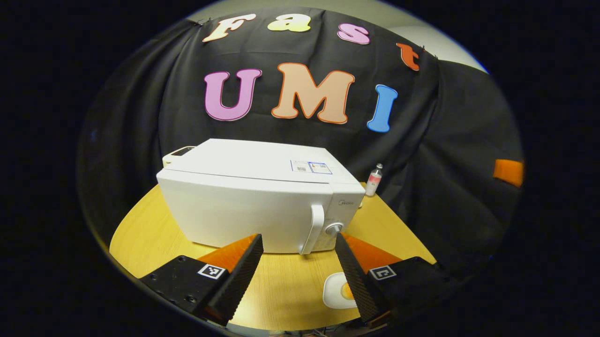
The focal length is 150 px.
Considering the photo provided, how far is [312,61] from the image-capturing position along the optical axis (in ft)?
1.64

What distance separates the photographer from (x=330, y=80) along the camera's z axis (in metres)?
0.53

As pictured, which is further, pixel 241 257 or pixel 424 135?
pixel 424 135

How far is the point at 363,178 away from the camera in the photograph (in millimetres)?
753

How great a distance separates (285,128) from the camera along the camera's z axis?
63.8 cm

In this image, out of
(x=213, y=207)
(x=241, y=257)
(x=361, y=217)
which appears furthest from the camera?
(x=361, y=217)

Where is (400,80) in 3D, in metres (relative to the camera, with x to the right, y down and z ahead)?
(0.547, -0.563, 0.526)

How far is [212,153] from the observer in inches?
11.91

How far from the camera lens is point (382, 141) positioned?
0.67m

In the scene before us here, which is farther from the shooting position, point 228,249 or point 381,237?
point 381,237

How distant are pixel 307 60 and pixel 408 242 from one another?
0.94 metres

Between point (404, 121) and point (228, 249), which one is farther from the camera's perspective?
point (404, 121)

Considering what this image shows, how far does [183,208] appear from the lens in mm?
216

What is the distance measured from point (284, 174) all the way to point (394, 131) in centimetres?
69.5

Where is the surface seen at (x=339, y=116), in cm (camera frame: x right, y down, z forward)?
(17.7, -28.2, 61.4)

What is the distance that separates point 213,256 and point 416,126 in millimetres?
1019

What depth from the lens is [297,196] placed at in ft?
0.76

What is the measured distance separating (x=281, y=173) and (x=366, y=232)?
38.6 centimetres

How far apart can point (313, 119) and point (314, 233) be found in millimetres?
538

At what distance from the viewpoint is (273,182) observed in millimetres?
234

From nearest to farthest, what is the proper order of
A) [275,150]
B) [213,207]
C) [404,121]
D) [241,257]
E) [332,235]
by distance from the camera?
[241,257]
[213,207]
[332,235]
[275,150]
[404,121]

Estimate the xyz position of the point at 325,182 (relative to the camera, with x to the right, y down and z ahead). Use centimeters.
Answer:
(4.5, 2.1, 26.2)

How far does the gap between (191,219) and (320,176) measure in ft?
0.92
